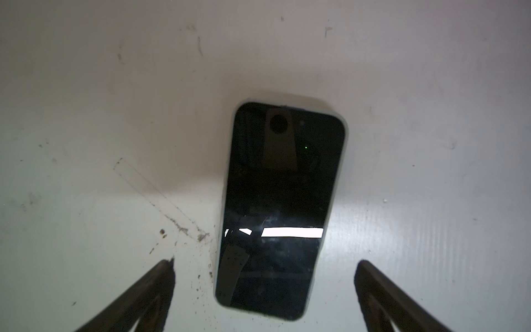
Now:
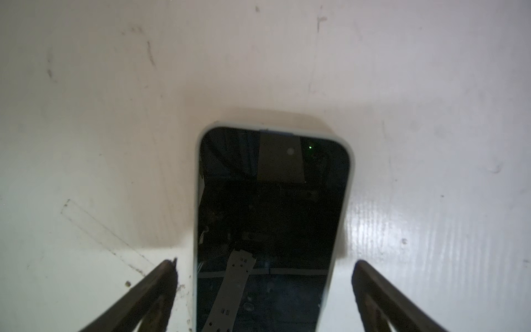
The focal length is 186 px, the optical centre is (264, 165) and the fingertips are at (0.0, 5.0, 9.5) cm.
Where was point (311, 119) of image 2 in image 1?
[318, 101]
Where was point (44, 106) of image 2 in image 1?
[111, 82]
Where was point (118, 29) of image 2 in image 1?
[177, 25]
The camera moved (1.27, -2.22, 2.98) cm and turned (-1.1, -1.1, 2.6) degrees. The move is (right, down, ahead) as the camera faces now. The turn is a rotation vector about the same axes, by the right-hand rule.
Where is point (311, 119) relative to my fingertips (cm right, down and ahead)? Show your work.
In image 1: (318, 101)
Lens distortion: small, but non-square pixels can throw off triangulation
Estimated depth ≈ 9.2 cm
Right of the camera ≈ 2.3 cm
Down from the camera ≈ -2.1 cm
Offset = (right, down, depth) - fingertips = (2.3, -2.1, 9.2) - (0.0, 5.0, 9.5) = (2.3, -7.1, -0.3) cm
Would the fingertips close on that exact spot? no
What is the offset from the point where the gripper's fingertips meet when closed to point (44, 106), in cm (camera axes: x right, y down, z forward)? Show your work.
In image 1: (111, 82)
Lens distortion: small
Corrected for the turn = (111, 82) rotated by (1.1, 1.1, -2.6) degrees = (112, 86)
Shift in x = 112 - 44 = 68 px
Pixels from centre = 112 - 264 = -152 px
Depth = (focal length × move right - pixels from centre × move ahead) / shift = (186 × 1.27 - (-152) × 2.98) / 68 = (236.22 - (-452.96)) / 68 = 689.18 / 68 = 10.1 cm
Right of the camera ≈ -12.0 cm
Down from the camera ≈ -3.0 cm
Offset = (right, down, depth) - fingertips = (-12.0, -3.0, 10.1) - (0.0, 5.0, 9.5) = (-12.0, -8.0, 0.6) cm
Would the fingertips close on that exact spot? no
